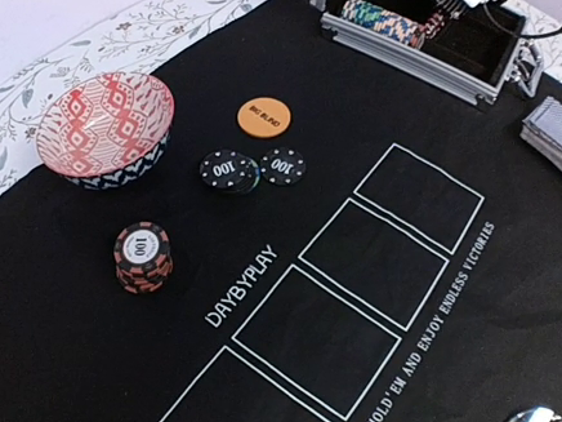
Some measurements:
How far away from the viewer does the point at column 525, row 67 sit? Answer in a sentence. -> In camera coordinates, the point at column 525, row 67 has a depth of 45.5 centimetres.
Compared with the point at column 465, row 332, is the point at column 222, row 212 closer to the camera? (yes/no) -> no
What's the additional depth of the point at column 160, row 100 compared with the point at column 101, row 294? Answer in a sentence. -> Along the depth axis, the point at column 160, row 100 lies beyond the point at column 101, row 294 by 5.0 centimetres.
